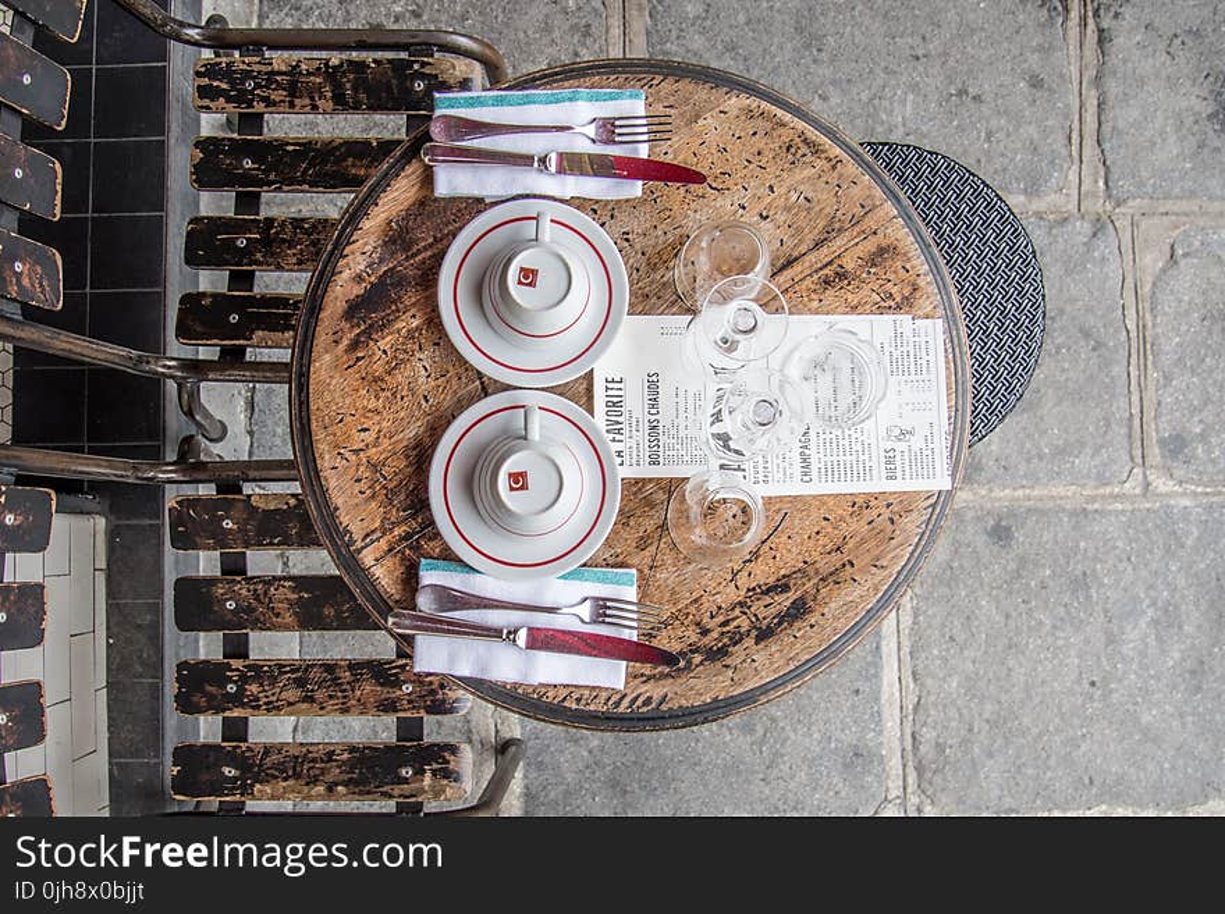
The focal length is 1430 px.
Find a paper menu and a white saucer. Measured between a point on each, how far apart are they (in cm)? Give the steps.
Paper menu: at (822, 454), depth ≈ 119.6 cm
White saucer: at (567, 342), depth ≈ 115.5 cm
Offset in the image plane ≈ 23.0 cm
Depth offset = 119.6 − 115.5 = 4.1 cm
Straight-line distance = √(offset in the image plane² + depth offset²) = √(23.0² + 4.1²) = 23.4 cm
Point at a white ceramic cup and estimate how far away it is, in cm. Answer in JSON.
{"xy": [535, 288], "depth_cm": 112.6}
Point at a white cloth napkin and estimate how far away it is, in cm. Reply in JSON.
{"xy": [518, 657], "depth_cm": 116.1}
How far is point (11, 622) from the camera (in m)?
1.17
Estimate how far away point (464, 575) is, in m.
1.17
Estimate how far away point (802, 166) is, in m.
1.22
